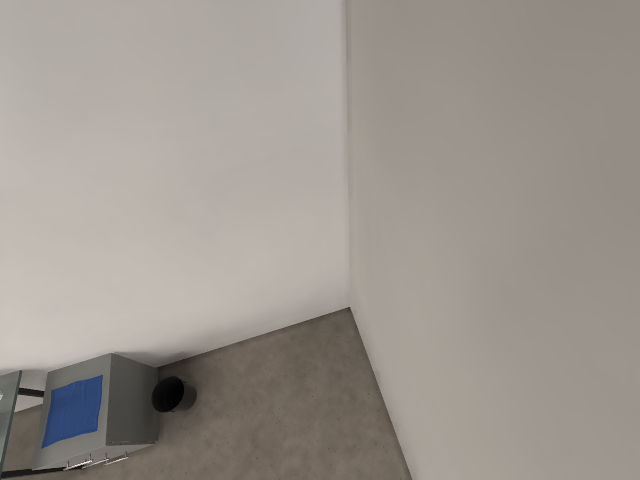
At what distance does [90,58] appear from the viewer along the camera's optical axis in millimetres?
773

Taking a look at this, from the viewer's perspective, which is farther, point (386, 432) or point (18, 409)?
point (18, 409)

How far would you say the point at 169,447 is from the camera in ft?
7.684

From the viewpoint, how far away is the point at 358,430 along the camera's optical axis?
229.7 centimetres

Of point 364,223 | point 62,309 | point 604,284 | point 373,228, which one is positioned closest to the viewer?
point 604,284

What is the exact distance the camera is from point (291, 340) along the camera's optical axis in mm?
2675

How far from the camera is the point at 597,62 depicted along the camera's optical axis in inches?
11.21

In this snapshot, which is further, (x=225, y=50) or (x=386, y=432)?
(x=386, y=432)

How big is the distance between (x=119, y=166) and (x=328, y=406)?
2140 mm

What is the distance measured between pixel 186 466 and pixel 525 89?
9.419ft

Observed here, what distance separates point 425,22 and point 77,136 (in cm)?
95.9

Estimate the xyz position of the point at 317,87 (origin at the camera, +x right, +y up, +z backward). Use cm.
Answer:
(-0.8, 48.1, -100.5)

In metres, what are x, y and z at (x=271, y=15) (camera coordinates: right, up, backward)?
(-0.123, 0.570, -0.808)

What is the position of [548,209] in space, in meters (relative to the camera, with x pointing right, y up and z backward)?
(0.276, 0.037, -0.385)

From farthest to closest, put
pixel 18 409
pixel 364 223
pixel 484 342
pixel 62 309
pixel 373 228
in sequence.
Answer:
pixel 18 409 > pixel 62 309 > pixel 364 223 > pixel 373 228 > pixel 484 342

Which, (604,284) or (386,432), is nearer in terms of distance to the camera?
(604,284)

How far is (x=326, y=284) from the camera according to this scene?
7.410 feet

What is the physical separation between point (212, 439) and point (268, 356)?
2.254 feet

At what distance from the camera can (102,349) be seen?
2088 millimetres

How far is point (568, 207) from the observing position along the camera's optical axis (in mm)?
357

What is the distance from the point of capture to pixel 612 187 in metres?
0.303

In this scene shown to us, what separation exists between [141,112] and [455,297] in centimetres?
97.1

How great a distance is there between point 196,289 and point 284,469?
144.9cm
